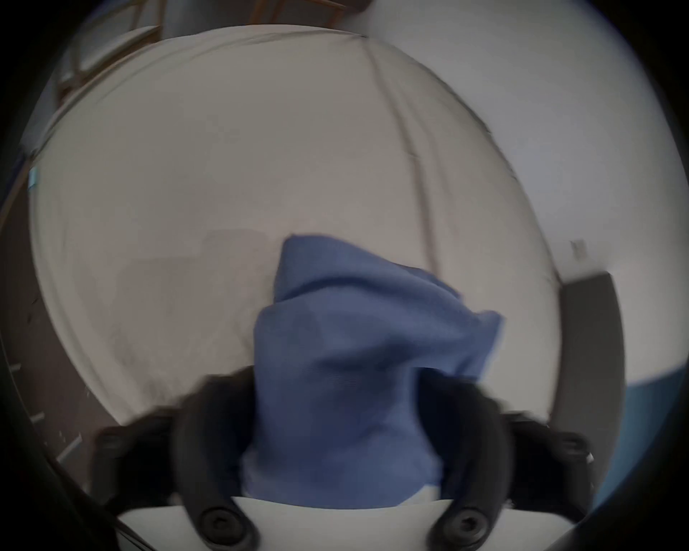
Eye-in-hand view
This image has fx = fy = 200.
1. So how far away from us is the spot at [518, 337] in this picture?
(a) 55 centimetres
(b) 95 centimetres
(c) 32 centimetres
c
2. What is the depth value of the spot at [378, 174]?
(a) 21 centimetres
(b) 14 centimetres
a
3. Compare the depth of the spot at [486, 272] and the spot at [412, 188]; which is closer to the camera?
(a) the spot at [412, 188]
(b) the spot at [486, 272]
a
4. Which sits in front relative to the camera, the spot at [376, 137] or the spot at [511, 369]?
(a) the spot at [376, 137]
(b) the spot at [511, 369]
a
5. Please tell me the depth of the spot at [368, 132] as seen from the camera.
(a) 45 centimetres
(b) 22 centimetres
b
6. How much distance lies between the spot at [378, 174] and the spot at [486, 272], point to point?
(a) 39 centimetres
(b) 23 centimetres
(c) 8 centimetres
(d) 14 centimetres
b
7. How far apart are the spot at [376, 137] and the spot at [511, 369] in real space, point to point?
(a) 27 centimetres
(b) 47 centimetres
b
